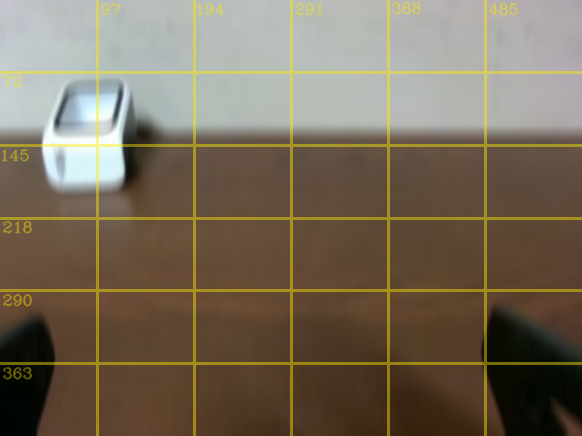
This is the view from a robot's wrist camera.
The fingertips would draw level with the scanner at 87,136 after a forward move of 0.368 meters.
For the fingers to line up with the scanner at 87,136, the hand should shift 0.188 meters left.
